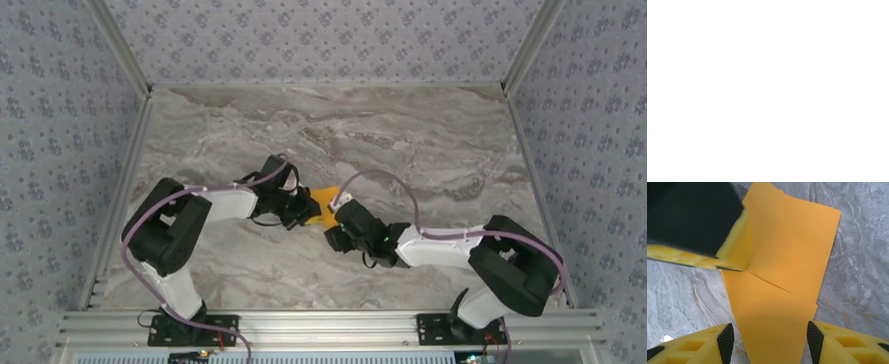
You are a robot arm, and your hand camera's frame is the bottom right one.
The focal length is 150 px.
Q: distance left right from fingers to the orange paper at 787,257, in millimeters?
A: right 17 millimeters
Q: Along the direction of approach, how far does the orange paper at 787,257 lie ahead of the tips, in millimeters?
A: 62 millimeters
